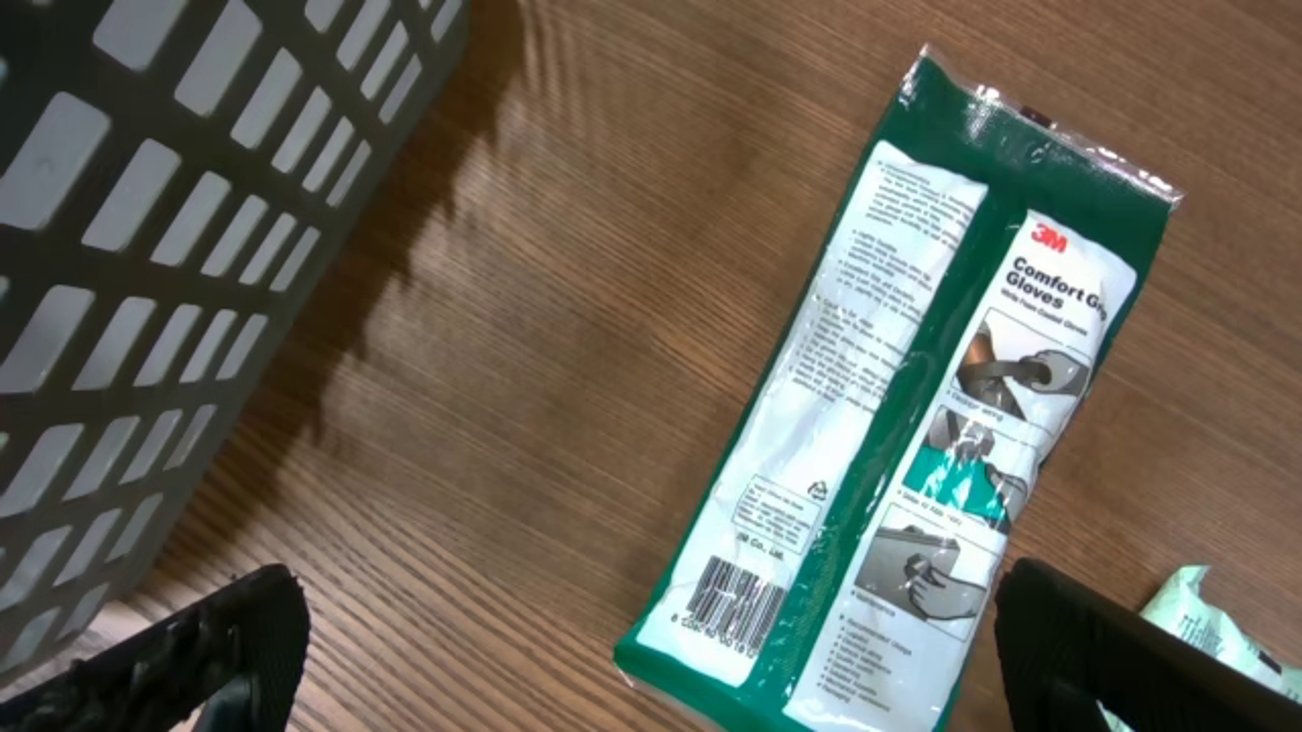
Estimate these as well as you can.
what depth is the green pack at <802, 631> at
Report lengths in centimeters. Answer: 27.2 cm
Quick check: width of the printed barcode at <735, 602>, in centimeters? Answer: 3.5 cm
